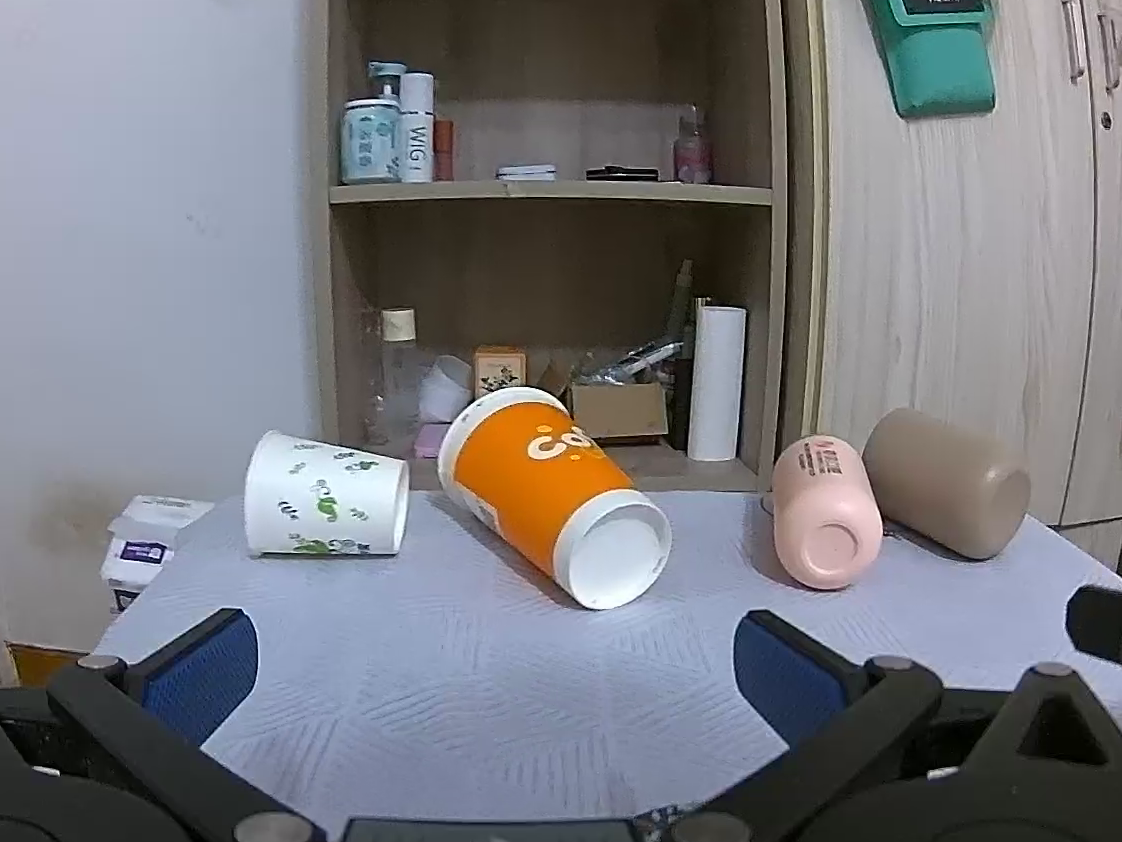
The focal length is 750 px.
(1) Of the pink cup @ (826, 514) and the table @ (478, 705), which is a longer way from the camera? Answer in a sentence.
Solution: For the pink cup @ (826, 514) versus the table @ (478, 705), the deeper object is the pink cup.
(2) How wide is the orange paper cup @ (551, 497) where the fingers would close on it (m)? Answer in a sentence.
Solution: For the orange paper cup @ (551, 497), the width is 0.072 m.
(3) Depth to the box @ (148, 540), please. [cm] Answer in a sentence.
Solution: The estimated depth of the box @ (148, 540) from the camera is 94.2 cm.
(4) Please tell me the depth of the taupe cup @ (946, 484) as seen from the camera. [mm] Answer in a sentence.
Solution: The distance between the lens and the taupe cup @ (946, 484) is 401 mm.
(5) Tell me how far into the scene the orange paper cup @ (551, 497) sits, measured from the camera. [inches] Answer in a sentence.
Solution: Seen from the camera, the orange paper cup @ (551, 497) lies at a depth of 14.7 in.
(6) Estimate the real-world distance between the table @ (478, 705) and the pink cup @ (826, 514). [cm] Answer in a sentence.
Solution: Measured point to point, the table @ (478, 705) and the pink cup @ (826, 514) are 20.6 cm apart.
